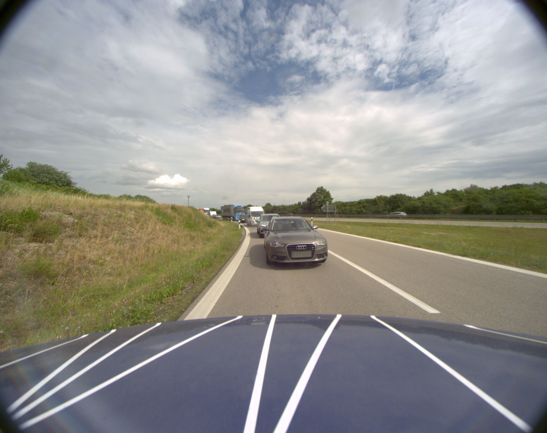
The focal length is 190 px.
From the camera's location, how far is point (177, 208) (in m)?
22.2

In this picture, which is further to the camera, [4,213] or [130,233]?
[130,233]

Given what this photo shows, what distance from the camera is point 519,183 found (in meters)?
51.0

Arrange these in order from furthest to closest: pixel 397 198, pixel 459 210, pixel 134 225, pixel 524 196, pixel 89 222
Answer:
pixel 397 198 → pixel 459 210 → pixel 524 196 → pixel 134 225 → pixel 89 222

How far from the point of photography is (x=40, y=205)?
774 centimetres

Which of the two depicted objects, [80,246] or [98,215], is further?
[98,215]

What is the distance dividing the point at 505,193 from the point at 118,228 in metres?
64.9

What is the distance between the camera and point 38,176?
1846 inches

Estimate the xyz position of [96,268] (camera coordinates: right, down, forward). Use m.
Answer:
(-5.58, 1.54, 6.02)

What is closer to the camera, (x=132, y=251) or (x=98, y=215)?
(x=132, y=251)

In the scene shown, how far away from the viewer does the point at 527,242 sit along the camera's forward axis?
42.8 ft

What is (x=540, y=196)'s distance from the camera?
118 feet

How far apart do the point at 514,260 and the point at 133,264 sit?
13.4 metres

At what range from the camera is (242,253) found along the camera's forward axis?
28.1 ft

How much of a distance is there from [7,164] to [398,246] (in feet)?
201

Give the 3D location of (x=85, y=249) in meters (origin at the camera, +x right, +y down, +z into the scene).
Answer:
(-6.44, 1.05, 6.56)

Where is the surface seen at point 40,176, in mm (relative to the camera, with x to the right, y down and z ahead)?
(-56773, -10281, 46671)

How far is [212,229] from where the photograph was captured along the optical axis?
2098 centimetres

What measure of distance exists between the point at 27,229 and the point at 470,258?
13.7 metres

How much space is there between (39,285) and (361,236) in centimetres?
1385

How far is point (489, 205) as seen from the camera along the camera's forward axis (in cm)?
3950

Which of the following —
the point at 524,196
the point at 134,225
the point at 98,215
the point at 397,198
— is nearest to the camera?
the point at 98,215

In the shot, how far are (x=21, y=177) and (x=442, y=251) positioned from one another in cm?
6351
